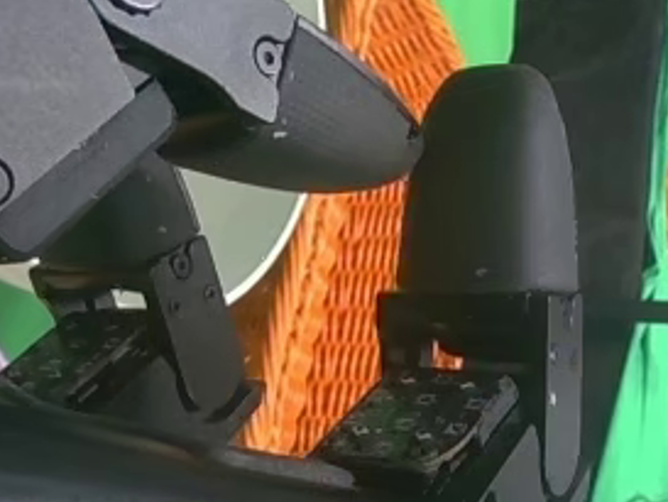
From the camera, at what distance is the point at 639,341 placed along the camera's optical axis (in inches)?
39.98

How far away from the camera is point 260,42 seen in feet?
0.36

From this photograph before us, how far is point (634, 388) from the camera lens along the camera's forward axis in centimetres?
99.5

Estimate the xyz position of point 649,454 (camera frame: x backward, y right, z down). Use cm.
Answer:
(-101.5, 34.9, 22.5)

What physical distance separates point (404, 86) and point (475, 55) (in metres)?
0.26

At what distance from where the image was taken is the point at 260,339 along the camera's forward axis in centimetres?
35.2

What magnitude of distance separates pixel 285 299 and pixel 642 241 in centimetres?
76.0

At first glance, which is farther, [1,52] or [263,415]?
[263,415]

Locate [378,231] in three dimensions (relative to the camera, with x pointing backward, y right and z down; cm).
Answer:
(-56.2, 2.7, -1.1)

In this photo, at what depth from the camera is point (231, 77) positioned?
0.10 meters

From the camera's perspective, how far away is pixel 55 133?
87 millimetres

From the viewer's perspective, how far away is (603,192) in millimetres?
1056

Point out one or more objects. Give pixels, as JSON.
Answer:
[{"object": "empty orange wicker basket", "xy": [338, 285]}]

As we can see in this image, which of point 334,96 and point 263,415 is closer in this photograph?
point 334,96

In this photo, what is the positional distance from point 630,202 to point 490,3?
33.0 cm

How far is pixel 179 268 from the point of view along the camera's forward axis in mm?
131

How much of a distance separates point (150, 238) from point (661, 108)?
3.490ft
